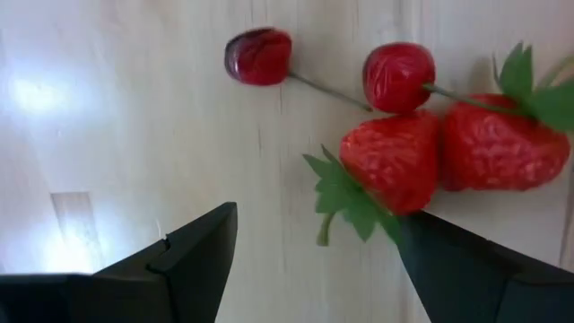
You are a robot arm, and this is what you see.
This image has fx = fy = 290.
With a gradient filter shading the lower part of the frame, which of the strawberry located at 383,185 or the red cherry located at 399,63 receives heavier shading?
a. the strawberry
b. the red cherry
a
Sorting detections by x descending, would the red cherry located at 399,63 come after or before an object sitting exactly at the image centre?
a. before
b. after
a
